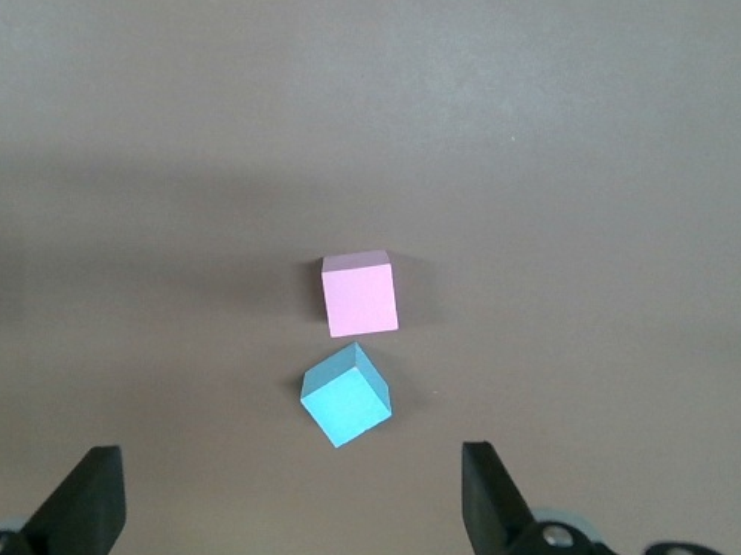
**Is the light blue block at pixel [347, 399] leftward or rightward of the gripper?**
right

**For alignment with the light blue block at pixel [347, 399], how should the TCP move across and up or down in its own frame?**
right 2.8 cm / down 12.6 cm

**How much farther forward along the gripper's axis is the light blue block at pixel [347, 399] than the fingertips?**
34.3 cm

